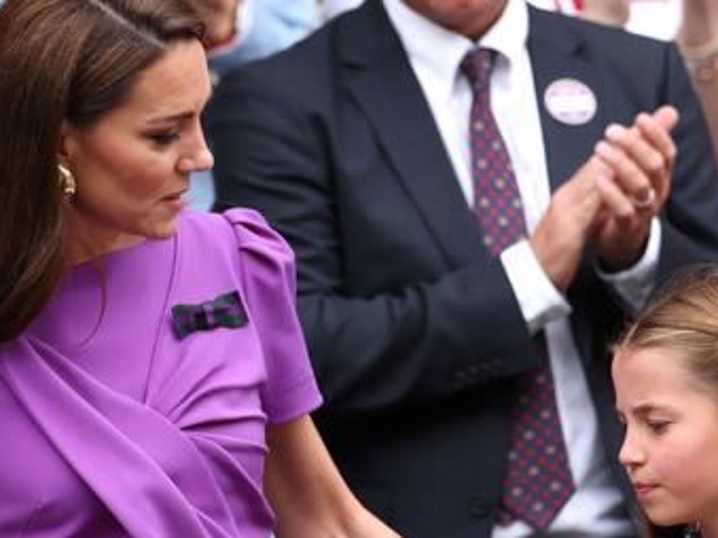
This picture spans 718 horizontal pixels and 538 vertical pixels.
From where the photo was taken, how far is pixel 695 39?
1316 cm

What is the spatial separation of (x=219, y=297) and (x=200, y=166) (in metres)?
0.29

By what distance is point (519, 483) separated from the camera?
10453 millimetres

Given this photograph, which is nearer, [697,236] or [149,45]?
[149,45]

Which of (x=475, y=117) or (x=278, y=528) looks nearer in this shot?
(x=278, y=528)

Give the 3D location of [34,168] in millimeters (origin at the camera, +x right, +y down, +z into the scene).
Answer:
(-429, -133, 8078)

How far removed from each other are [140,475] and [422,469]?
246 centimetres

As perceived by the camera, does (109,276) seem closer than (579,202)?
Yes

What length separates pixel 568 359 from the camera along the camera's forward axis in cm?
1072

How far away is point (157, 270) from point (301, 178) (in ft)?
7.63

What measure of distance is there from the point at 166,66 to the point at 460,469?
2387 mm

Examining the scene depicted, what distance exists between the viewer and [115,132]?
8.16m

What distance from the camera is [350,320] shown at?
10.5 m

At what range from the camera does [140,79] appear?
26.8ft

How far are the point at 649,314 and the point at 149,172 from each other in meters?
1.37

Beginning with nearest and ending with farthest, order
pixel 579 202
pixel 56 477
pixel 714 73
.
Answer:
pixel 56 477
pixel 579 202
pixel 714 73

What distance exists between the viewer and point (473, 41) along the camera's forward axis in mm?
11110

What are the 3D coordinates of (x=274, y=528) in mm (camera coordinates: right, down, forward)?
(-124, 379, 8914)

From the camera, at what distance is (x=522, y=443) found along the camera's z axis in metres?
10.5

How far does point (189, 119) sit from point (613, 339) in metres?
2.58

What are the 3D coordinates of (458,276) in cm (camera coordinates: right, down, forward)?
(17, 1, 1055)

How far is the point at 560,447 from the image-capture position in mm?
10523

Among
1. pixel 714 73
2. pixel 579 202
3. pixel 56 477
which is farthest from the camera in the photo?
pixel 714 73
